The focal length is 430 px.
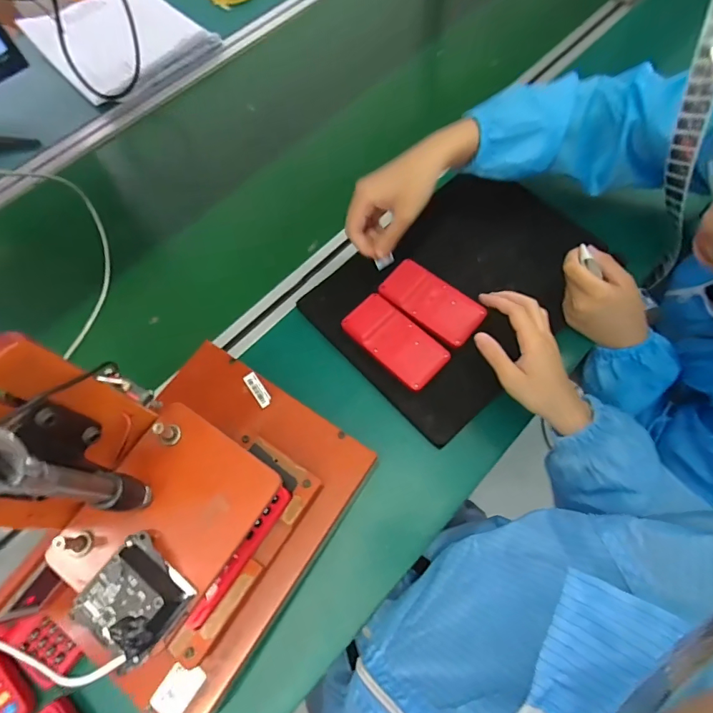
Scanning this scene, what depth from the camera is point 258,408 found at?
0.433 meters

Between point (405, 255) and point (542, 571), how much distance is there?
37.3cm

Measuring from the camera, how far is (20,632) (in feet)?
1.300

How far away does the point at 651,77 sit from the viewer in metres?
0.442

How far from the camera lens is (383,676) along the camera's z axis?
31.1 centimetres

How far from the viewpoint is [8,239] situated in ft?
2.111

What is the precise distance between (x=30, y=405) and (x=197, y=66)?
743 millimetres

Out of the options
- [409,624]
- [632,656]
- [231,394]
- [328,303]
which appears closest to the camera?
[632,656]

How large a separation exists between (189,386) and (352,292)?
22.4 cm

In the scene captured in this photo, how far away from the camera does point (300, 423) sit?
0.426 metres

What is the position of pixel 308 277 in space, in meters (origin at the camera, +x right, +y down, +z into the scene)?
(-0.063, -0.103, 0.563)

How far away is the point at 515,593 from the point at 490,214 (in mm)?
447

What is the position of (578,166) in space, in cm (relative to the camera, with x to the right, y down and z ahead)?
(25.8, -22.0, 50.2)

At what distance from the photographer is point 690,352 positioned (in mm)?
478

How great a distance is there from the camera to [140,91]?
27.78 inches

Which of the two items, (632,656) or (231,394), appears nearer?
(632,656)

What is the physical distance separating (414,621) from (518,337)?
26.8 cm

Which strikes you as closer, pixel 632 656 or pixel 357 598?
pixel 632 656

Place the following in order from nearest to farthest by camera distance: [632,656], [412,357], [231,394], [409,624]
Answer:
[632,656] < [409,624] < [231,394] < [412,357]

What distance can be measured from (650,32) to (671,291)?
423mm

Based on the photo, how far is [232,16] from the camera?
30.99 inches

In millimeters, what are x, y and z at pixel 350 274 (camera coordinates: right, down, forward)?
(-7, -105, 550)

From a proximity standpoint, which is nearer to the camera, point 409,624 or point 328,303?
point 409,624
